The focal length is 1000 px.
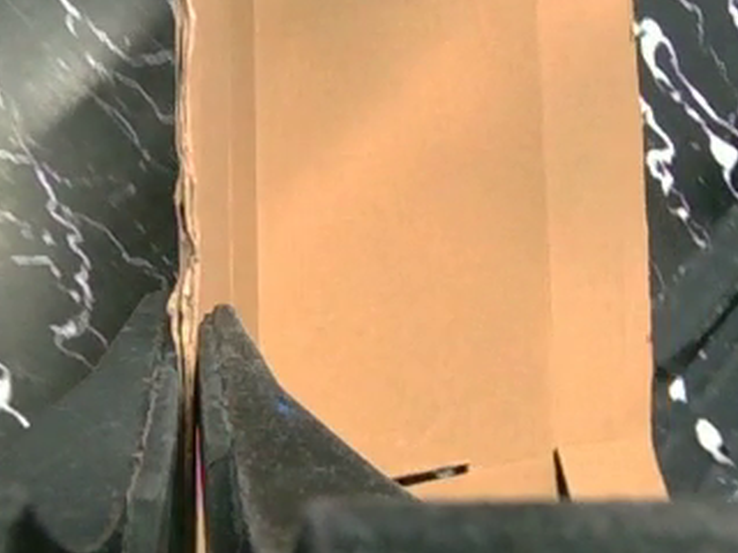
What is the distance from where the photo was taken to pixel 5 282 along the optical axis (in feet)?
1.428

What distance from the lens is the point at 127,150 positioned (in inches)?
18.18

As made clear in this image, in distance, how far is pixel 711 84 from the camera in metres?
0.589

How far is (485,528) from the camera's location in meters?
0.035

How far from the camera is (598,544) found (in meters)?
0.035

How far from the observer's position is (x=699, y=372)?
57.3 centimetres

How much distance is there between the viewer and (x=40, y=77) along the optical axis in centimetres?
44.8

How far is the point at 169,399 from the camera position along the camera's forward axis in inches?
4.05

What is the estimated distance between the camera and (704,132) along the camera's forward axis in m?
0.584
